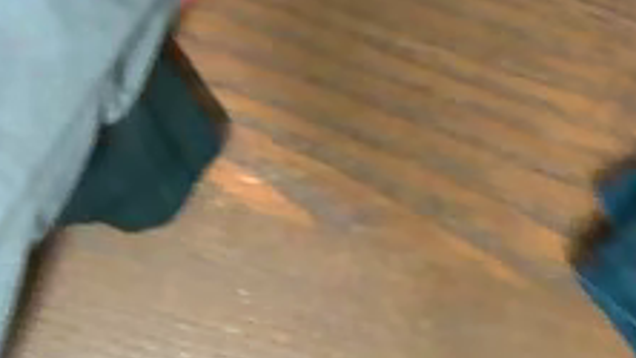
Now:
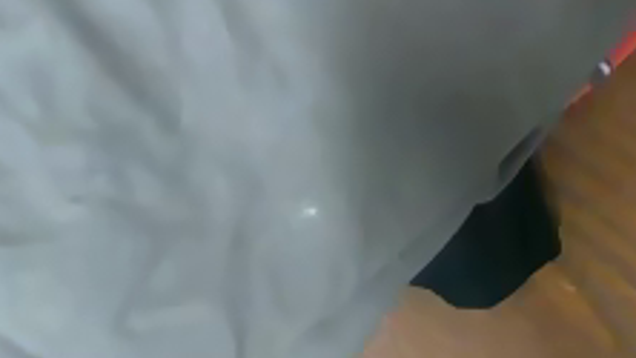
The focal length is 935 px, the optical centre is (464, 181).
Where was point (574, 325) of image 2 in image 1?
[267, 215]
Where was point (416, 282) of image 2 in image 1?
[69, 218]
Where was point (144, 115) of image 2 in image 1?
out of view
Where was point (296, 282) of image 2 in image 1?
out of view
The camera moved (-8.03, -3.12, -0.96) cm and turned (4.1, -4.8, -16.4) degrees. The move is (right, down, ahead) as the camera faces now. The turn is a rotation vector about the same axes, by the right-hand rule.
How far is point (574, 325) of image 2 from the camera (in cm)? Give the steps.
In image 1: (267, 215)
Lens distortion: small
Without the rotation = (267, 215) rotated by (-4.1, 4.8, 16.4) degrees = (335, 235)
Disparity in x = 335 − 574 = -239 px
Pixels from centre = 335 − 464 = -129 px
Depth = (focal length × move right − pixels from centre × move ahead) ÷ disparity = (935 × (-8.03) − (-129) × (-0.96)) ÷ (-239) = (-7508.05 − 123.84) ÷ (-239) = -7631.89 ÷ (-239) = 31.9 cm
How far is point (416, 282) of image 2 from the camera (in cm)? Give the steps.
In image 1: (69, 218)
Lens distortion: small
Without the rotation = (69, 218) rotated by (-4.1, 4.8, 16.4) degrees = (153, 183)
Disparity in x = 153 − 416 = -263 px
Pixels from centre = 153 − 464 = -311 px
Depth = (focal length × move right − pixels from centre × move ahead) ÷ disparity = (935 × (-8.03) − (-311) × (-0.96)) ÷ (-263) = (-7508.05 − 298.56) ÷ (-263) = -7806.61 ÷ (-263) = 29.7 cm
